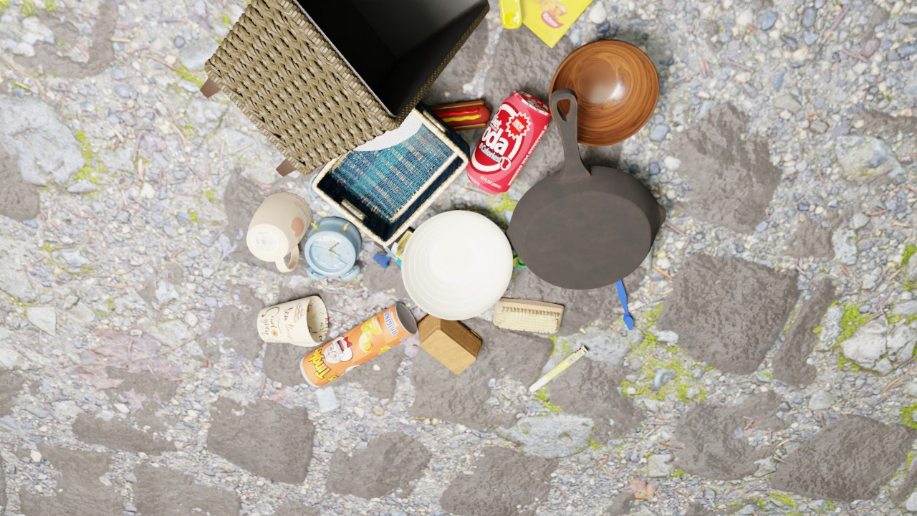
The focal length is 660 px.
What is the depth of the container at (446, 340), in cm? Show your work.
Edge pixels: (420, 319), (474, 361)
Real size across the line of sight ≈ 11.8 cm
Size in the image = sqrt((474 - 420)^2 + (361 - 319)^2) = 68 px
Distance = focal length * real size / size in the image = 660 * 11.8 / 68 = 114.5 cm
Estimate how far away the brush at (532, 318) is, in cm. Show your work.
Edge pixels: (493, 312), (561, 319)
Real size across the line of sight ≈ 11.7 cm
Size in the image = sqrt((561 - 493)^2 + (319 - 312)^2) = 68 px
Distance = focal length * real size / size in the image = 660 * 11.7 / 68 = 113.6 cm
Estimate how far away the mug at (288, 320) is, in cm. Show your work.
Edge pixels: (256, 320), (329, 320)
Real size across the line of sight ≈ 12.5 cm
Size in the image = 329 - 256 = 73 px
Distance = focal length * real size / size in the image = 660 * 12.5 / 73 = 113.0 cm
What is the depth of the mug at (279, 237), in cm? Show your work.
Edge pixels: (289, 192), (266, 261)
Real size across the line of sight ≈ 11.4 cm
Size in the image = sqrt((289 - 266)^2 + (261 - 192)^2) = 73 px
Distance = focal length * real size / size in the image = 660 * 11.4 / 73 = 103.1 cm
